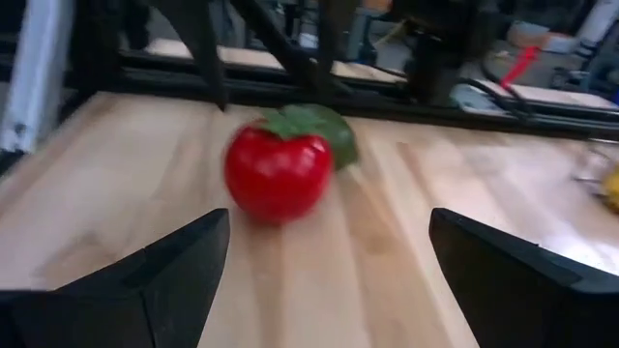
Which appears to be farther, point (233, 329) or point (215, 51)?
point (215, 51)

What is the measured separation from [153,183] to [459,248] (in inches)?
8.06

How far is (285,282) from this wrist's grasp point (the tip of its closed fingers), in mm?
86

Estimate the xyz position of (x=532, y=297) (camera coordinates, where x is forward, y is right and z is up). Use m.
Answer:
(0.070, 0.051, -0.028)

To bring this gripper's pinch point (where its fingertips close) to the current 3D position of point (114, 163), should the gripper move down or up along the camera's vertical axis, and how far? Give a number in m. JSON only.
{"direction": "up", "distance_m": 0.024}

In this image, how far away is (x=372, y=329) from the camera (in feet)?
0.542

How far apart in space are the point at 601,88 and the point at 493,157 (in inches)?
141.80

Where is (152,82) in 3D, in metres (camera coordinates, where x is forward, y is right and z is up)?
(0.320, -0.159, 0.091)

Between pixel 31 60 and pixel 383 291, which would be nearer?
pixel 383 291

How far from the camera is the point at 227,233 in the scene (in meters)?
0.103

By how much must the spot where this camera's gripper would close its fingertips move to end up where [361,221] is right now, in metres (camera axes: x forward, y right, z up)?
(0.119, 0.028, -0.018)

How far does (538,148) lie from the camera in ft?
1.212

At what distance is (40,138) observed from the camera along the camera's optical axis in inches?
9.28

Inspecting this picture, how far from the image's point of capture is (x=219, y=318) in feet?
0.517

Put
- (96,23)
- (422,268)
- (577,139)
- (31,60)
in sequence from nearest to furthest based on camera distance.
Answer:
(422,268) < (31,60) < (96,23) < (577,139)

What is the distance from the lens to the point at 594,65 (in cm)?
291.5

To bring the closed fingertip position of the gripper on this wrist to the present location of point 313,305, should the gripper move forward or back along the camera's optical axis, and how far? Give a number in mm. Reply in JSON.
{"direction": "forward", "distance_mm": 61}

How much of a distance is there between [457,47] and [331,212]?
0.748 feet

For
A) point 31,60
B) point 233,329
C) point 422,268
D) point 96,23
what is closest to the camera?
point 233,329

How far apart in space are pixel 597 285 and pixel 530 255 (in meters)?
0.014

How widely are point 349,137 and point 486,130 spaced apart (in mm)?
235

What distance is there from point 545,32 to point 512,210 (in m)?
4.815

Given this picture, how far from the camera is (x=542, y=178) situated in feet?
1.038

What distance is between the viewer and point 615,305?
5.4 centimetres

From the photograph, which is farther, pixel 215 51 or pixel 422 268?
pixel 422 268

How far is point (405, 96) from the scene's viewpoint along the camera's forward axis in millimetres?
372

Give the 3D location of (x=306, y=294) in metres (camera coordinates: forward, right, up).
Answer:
(0.176, -0.001, -0.069)
